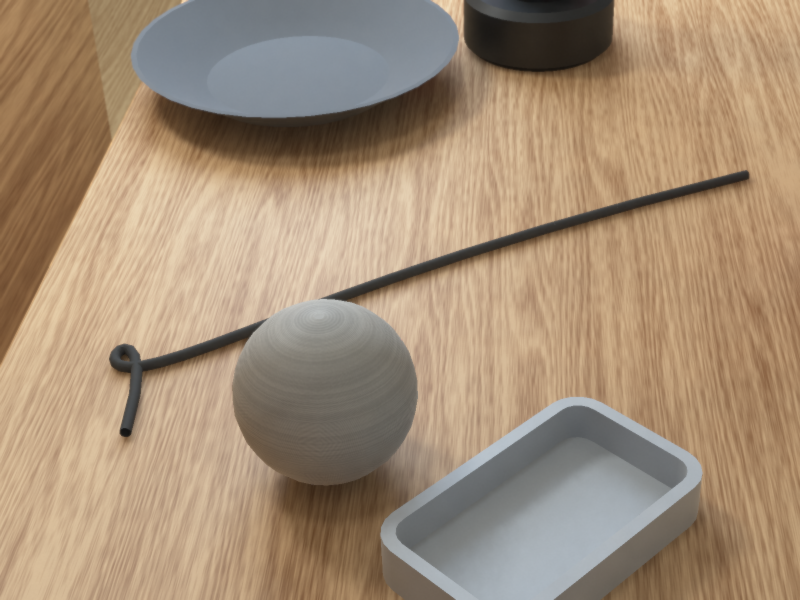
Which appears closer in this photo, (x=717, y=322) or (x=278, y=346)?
(x=278, y=346)

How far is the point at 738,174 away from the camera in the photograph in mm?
686

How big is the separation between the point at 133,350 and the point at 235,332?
4.2 cm

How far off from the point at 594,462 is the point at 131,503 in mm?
169

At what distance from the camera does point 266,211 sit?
26.85 inches

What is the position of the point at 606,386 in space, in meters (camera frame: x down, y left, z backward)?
(0.034, -0.082, -0.564)

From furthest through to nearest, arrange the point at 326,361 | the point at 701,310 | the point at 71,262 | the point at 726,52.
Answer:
1. the point at 726,52
2. the point at 71,262
3. the point at 701,310
4. the point at 326,361

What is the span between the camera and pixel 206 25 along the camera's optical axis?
82.4 centimetres

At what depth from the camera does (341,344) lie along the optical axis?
48.7 centimetres

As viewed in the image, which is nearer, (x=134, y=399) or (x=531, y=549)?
(x=531, y=549)

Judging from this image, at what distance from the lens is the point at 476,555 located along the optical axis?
1.597ft

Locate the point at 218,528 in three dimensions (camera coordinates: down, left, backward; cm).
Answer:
(8.1, 6.4, -50.6)

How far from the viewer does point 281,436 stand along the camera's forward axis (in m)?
0.487

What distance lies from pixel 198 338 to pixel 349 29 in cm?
29.5

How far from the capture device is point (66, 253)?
658 mm

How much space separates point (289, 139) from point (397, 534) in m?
0.311

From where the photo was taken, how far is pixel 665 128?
0.735 m
